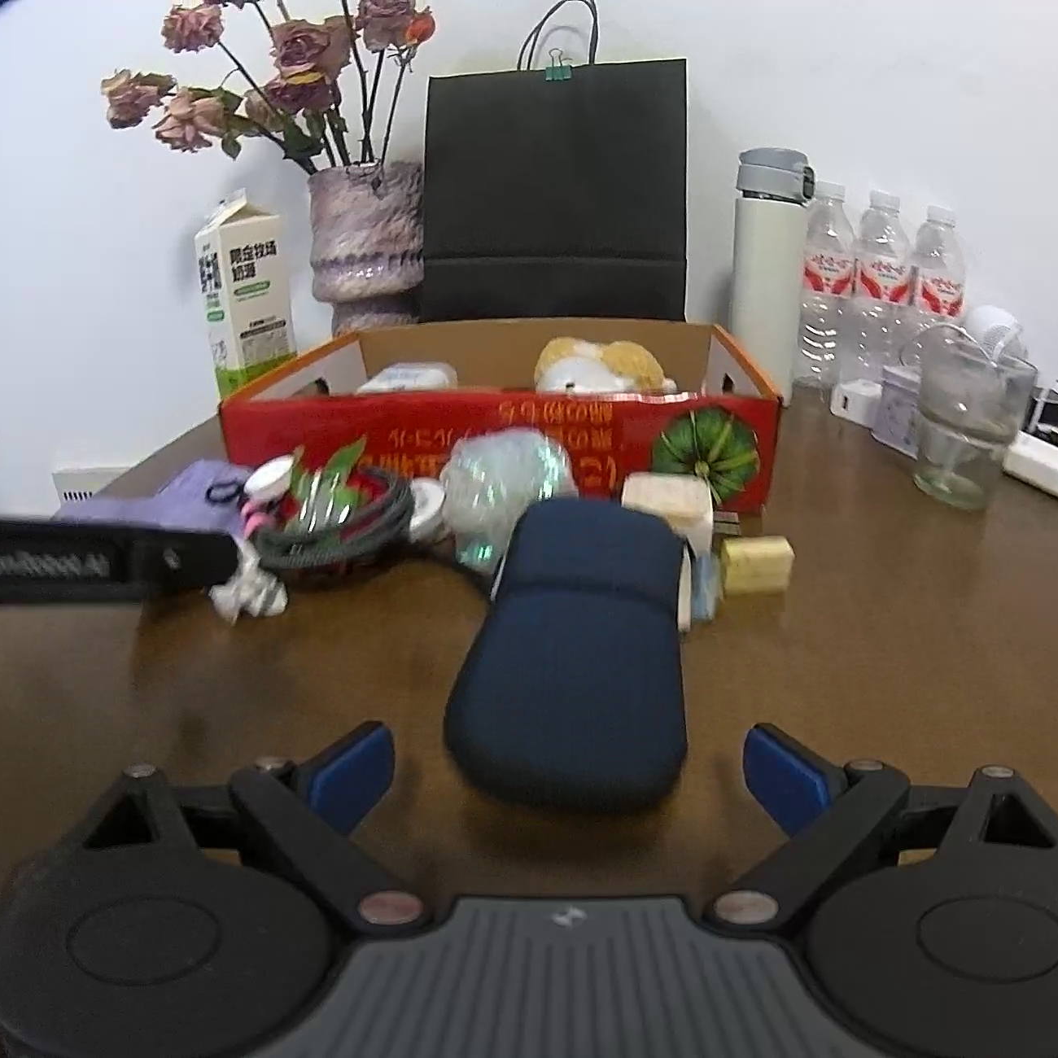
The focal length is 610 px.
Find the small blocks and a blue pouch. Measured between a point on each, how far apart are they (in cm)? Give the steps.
Small blocks: at (756, 561), depth ≈ 25.7 cm
Blue pouch: at (573, 651), depth ≈ 18.5 cm
Difference across the image ≈ 8.6 cm
Depth difference = 25.7 - 18.5 = 7.2 cm
Total distance = sqrt(difference across the image^2 + depth difference^2) = sqrt(8.6^2 + 7.2^2) = 11.2 cm
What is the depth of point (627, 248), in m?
0.475
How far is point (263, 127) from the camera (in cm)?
41.1
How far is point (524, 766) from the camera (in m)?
0.157
